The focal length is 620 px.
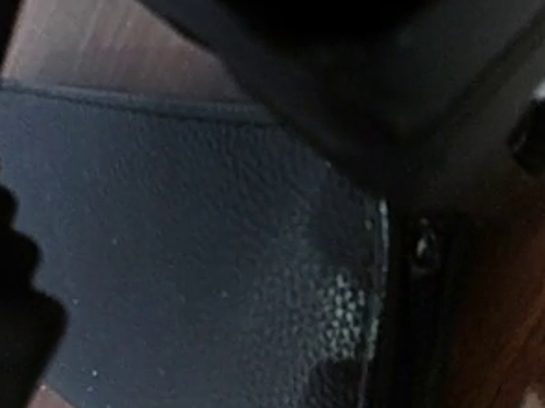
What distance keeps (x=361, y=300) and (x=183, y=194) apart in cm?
4.8

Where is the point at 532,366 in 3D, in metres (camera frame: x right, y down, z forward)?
(0.058, 0.038, 0.129)

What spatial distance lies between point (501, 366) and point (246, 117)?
80mm

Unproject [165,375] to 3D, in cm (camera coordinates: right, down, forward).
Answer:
(-2.4, 4.0, 13.8)

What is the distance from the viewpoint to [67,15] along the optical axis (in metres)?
0.246

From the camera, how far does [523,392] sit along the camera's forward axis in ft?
0.425

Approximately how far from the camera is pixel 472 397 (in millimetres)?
137

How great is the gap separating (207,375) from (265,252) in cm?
3.3

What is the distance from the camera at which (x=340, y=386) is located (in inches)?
4.16

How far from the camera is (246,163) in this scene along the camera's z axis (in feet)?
0.389

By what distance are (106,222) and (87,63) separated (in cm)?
10.6

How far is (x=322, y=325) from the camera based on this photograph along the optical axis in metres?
0.107

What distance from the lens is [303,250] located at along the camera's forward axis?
0.109m

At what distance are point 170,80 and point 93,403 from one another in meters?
0.106

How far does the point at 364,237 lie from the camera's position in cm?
10.1

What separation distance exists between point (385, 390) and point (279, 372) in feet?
0.070

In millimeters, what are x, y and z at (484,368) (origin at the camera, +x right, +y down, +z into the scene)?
(49, 39, 136)

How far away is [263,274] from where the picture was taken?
116 millimetres
